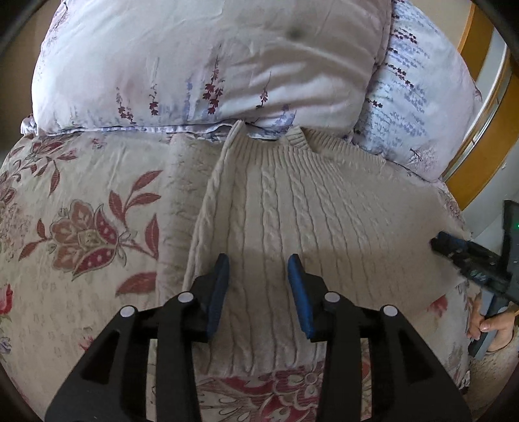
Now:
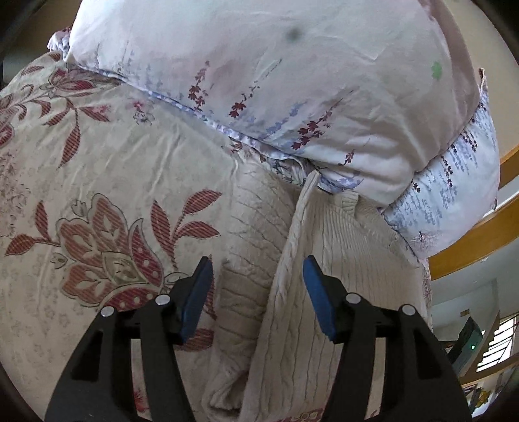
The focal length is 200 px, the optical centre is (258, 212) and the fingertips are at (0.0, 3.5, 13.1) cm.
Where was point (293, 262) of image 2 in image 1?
[218, 193]
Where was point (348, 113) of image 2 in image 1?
[232, 62]
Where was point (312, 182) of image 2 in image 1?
[234, 129]
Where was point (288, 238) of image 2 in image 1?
[211, 175]
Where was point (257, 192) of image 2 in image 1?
[178, 152]
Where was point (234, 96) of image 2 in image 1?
[145, 99]
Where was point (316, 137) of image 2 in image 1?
[220, 95]
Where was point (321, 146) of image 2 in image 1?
[232, 100]
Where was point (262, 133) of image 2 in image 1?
[183, 115]
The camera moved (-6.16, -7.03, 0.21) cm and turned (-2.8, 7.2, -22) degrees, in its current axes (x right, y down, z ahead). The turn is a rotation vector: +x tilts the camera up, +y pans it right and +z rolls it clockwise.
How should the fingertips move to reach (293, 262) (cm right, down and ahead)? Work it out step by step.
In image 1: (218, 193)
Lens distortion: small
Without the rotation = (218, 193) rotated by (2.8, -7.2, 22) degrees = (204, 164)
Disparity in y = 164 - 262 = -98 px
Pixels from centre = 164 - 212 = -48 px
Depth = (focal length × move down - pixels from centre × move ahead) / disparity = (200 × (-7.03) - (-48) × 0.21) / (-98) = (-1406 - (-10.08)) / (-98) = -1395.92 / (-98) = 14.2 cm
Right of the camera ≈ 2.6 cm
Down from the camera ≈ 3.7 cm
Offset = (right, down, depth) - fingertips = (2.6, 3.7, 14.2) - (0.0, 3.5, 13.1) = (2.6, 0.2, 1.1) cm
Is that point where the fingertips would close? maybe
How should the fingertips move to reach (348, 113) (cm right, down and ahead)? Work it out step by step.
In image 1: (232, 62)
Lens distortion: too large to triangulate
Depth ≈ 13.9 cm
Right of the camera ≈ 7.5 cm
Down from the camera ≈ -8.2 cm
Offset = (right, down, depth) - fingertips = (7.5, -8.2, 13.9) - (0.0, 3.5, 13.1) = (7.5, -11.7, 0.8) cm
Is that point where the fingertips would close? no
